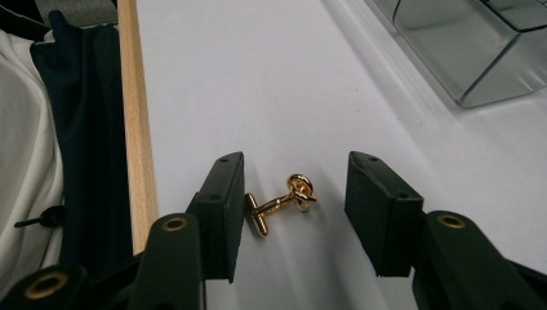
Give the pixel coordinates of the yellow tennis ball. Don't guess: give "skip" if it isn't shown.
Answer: skip
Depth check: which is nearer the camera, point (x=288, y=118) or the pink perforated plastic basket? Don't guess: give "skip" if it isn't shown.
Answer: skip
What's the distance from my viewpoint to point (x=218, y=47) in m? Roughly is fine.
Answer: 0.16
